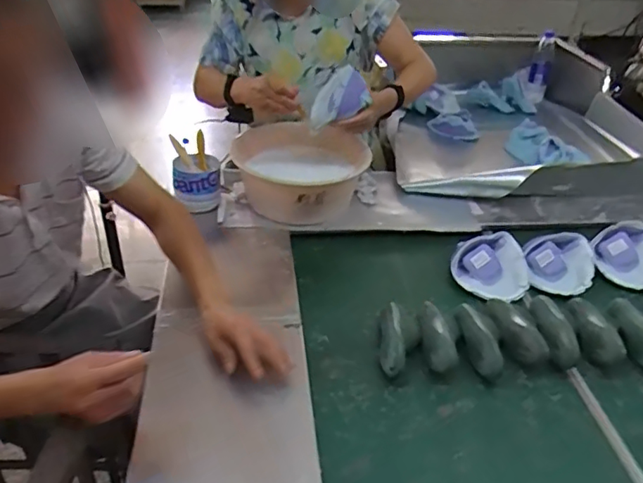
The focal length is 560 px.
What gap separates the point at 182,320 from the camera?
0.947 m

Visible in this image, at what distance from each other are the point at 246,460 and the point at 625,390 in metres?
0.612

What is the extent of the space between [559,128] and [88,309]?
146.3 centimetres

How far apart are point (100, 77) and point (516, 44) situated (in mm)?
1260

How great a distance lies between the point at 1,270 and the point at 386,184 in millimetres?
869

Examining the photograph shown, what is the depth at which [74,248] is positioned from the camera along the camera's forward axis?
1013mm

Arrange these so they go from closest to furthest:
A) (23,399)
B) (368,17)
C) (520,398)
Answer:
(23,399) → (520,398) → (368,17)

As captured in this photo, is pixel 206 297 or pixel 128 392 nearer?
pixel 128 392

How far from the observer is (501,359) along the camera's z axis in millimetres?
902

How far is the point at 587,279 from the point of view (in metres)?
1.092

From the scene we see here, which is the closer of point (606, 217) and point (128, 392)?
point (128, 392)

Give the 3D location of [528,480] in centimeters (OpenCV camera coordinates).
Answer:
(28.5, 32.9, 76.9)

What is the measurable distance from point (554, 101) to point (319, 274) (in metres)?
1.297

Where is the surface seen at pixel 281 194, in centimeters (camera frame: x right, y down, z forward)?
(-8.7, -10.0, 119.3)

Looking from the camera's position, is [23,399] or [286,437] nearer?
[23,399]

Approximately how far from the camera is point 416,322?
0.965 metres

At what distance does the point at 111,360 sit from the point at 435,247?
0.735m

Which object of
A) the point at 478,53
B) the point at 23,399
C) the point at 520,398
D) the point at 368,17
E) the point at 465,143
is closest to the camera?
the point at 23,399

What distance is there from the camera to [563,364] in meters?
0.899

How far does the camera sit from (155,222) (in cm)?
99.9

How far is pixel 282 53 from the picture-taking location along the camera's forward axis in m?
1.306

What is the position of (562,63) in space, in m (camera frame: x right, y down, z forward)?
(0.797, -0.587, 1.845)

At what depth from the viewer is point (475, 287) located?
1123 mm
